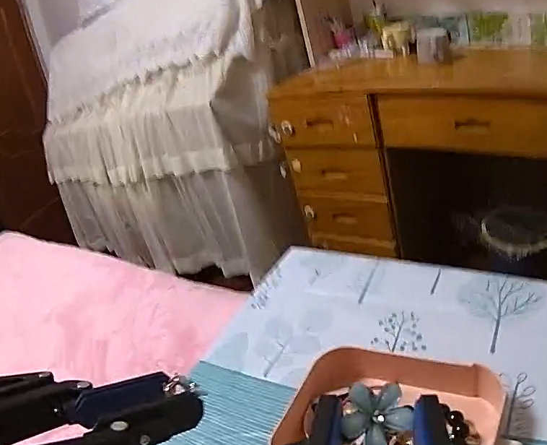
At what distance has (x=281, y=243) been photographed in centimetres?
154.0

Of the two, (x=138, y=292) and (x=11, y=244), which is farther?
(x=11, y=244)

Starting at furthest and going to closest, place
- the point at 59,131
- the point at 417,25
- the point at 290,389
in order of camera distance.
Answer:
the point at 59,131 → the point at 417,25 → the point at 290,389

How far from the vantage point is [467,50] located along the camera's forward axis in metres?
1.198

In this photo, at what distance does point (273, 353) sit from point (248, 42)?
3.510ft

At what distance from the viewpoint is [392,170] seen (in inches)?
46.54

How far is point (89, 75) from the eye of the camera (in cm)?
183.5

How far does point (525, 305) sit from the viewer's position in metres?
0.410

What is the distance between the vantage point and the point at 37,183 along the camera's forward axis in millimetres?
3034

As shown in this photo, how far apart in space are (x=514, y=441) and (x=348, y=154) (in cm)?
100.1

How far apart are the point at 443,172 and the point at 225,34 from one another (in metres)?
0.824

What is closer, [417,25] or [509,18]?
[509,18]

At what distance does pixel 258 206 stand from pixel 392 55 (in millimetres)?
649

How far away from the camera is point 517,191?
1247mm

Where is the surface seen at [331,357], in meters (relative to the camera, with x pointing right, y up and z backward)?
(0.052, -0.126, -0.395)

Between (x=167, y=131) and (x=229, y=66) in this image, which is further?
(x=167, y=131)

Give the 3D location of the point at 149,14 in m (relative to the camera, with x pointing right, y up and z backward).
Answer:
(-0.511, 0.799, -1.520)

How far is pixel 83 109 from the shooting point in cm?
188.6

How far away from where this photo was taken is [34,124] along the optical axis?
9.727 ft

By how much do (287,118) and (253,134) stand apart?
0.541 ft

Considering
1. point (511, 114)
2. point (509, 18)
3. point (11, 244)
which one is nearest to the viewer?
point (511, 114)

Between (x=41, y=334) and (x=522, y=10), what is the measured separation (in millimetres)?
1632

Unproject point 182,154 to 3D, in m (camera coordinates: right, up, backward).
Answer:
(-0.315, 0.234, -1.473)
